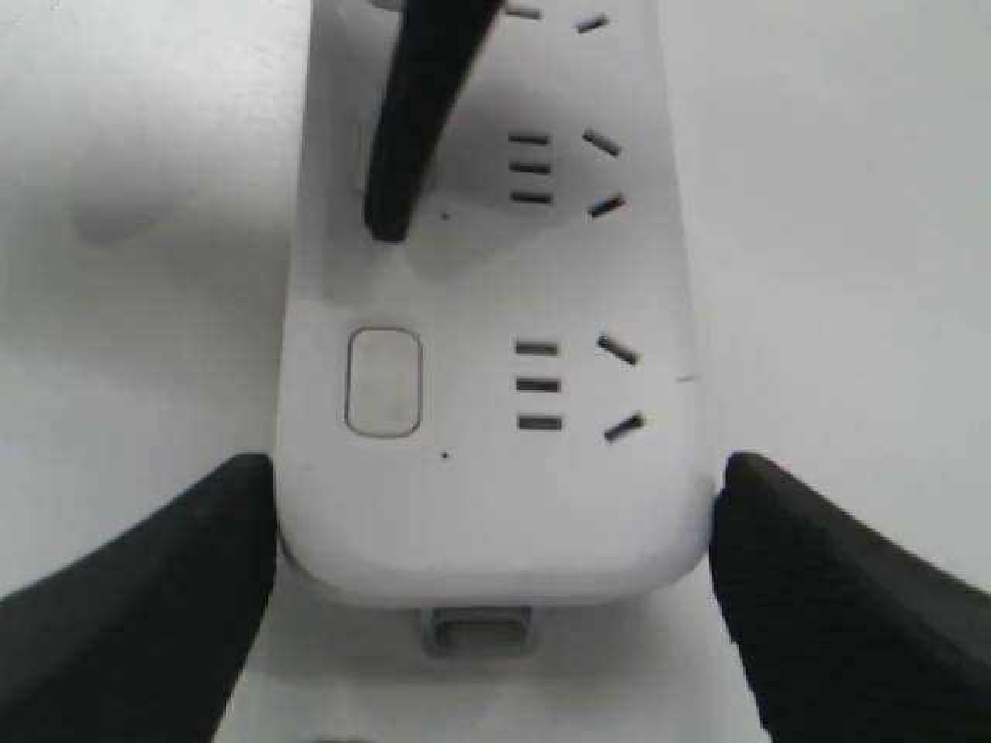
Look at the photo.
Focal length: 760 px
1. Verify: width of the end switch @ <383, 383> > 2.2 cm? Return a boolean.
False
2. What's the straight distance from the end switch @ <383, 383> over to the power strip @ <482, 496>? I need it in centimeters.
2 cm or so.
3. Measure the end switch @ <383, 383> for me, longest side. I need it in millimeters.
Roughly 17 mm.
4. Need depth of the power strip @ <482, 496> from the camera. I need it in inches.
About 4 in.
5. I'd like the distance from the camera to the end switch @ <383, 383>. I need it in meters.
It's 0.12 m away.
